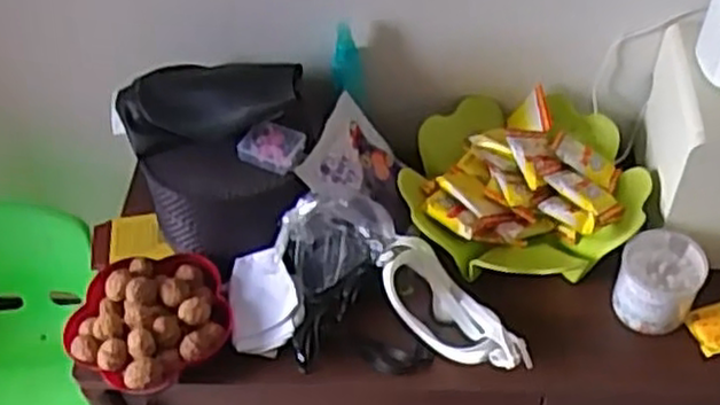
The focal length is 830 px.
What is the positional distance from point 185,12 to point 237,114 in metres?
0.14

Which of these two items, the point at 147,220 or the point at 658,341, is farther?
the point at 147,220

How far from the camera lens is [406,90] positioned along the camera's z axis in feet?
3.83

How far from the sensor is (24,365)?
1.28m

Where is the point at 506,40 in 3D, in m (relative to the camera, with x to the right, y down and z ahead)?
(0.186, -0.205, 1.060)

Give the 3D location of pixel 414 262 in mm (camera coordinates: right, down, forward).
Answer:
(64, 70, 971)

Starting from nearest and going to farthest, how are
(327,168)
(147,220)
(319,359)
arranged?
(319,359) → (327,168) → (147,220)

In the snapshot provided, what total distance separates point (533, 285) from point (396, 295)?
17.2 centimetres

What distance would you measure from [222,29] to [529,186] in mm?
419

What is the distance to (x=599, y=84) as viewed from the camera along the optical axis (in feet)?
3.65

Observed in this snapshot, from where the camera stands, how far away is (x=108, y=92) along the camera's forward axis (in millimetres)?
1047

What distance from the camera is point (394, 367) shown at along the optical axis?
0.91 metres

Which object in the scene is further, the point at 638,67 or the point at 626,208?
the point at 638,67

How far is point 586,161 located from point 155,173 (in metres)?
0.52

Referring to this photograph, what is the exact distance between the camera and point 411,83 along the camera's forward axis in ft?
3.79

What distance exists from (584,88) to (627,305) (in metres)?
0.34

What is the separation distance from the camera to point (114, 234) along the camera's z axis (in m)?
1.14

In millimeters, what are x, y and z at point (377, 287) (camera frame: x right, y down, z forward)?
(21, 100, 974)

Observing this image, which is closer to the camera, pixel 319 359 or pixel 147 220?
pixel 319 359

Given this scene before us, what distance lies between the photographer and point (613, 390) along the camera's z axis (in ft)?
2.96

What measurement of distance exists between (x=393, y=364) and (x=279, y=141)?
0.29 m

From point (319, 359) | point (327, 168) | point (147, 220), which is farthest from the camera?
point (147, 220)

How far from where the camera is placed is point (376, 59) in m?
1.11
